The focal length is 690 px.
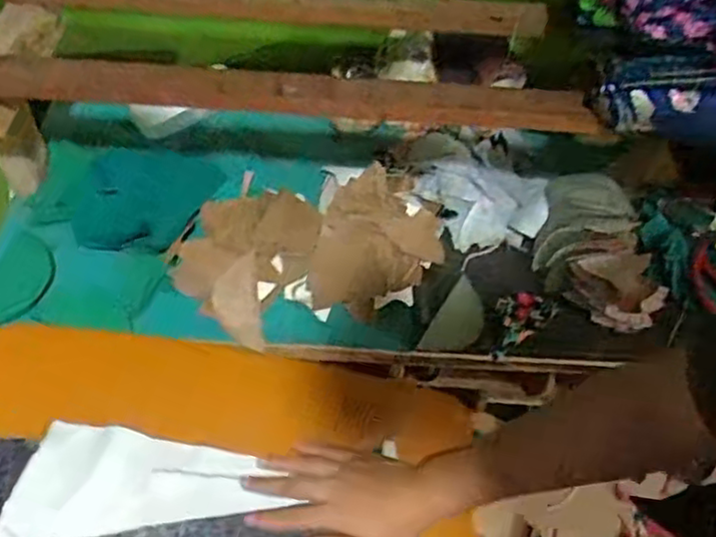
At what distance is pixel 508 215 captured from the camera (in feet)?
2.765

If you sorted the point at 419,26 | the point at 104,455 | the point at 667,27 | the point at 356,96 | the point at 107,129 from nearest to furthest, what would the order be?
1. the point at 667,27
2. the point at 104,455
3. the point at 356,96
4. the point at 419,26
5. the point at 107,129

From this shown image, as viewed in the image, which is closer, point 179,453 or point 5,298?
point 179,453

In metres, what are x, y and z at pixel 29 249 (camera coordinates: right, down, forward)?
(-0.392, -0.022, 0.804)

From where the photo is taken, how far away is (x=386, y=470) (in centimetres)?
55.9

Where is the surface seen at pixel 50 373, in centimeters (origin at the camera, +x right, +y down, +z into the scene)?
(-27.8, 9.5, 60.9)

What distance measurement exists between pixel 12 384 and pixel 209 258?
0.881ft

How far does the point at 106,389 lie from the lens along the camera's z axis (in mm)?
614

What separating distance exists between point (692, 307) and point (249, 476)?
533mm

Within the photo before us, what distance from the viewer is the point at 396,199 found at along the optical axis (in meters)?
0.831

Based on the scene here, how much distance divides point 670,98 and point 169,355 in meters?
0.499

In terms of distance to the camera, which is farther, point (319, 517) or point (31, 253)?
point (31, 253)

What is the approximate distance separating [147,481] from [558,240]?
529mm

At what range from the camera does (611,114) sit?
0.610m

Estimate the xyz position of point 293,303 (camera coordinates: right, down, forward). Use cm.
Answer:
(-7.4, 4.0, 78.5)

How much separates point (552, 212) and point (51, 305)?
1.968ft

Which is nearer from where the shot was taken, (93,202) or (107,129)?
(93,202)

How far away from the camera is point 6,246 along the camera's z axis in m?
0.811

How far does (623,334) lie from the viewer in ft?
2.532

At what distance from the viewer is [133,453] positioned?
22.90 inches

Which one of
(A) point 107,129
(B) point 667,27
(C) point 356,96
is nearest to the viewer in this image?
(B) point 667,27

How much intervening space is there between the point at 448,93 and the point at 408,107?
39 mm

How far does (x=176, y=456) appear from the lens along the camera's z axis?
0.586 m
